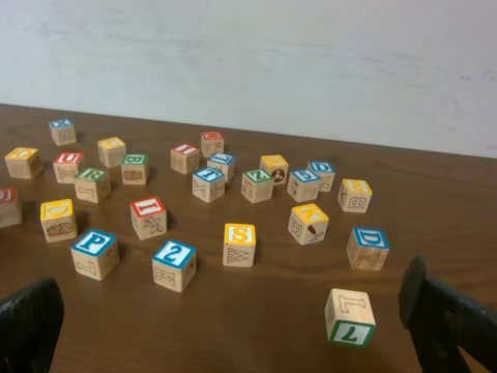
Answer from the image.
Robot, is the cube located at (348, 311) under 43 cm from your finger tips? True or false?
true
How far sideways must you move the gripper to be aligned with the yellow block located at (56, 208) in centimetres?
17.7 cm to the left
how far forward along the gripper's pointing direction is the yellow block located at (56, 208) relative to the finger tips
I need it in centimetres.
roughly 22.6 cm
